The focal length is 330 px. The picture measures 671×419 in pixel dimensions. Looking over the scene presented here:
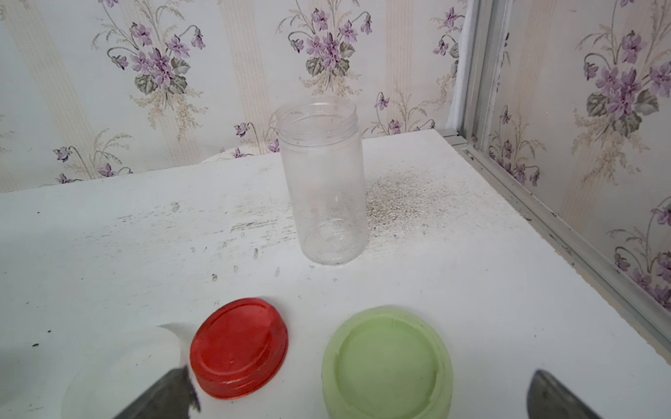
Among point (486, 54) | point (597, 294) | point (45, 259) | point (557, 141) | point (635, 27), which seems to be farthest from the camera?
point (486, 54)

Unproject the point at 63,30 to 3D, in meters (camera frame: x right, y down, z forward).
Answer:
(-0.324, -0.201, 0.410)

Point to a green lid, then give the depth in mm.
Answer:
(388, 380), 203 mm

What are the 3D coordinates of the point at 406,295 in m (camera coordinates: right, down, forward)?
(0.057, 0.063, 0.260)

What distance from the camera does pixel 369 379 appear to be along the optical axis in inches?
8.06

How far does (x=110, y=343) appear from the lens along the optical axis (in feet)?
0.825

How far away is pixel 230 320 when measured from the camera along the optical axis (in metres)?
0.240

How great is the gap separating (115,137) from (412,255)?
1.439ft

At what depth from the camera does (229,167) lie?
450 mm

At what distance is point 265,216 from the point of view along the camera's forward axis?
1.173 feet

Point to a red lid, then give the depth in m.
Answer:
[240,347], 0.223 m

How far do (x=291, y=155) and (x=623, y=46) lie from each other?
32.1 centimetres

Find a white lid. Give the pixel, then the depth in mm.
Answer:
[121, 383], 224 mm

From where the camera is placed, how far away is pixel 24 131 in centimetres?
45.5

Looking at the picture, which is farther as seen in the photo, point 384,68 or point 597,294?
point 384,68

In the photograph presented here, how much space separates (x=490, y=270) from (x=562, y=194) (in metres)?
0.196

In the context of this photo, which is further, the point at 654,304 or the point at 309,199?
the point at 654,304

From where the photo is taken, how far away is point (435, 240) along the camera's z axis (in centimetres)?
30.5

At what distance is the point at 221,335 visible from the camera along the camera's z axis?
23.1cm

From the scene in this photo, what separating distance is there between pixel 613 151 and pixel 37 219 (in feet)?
2.024
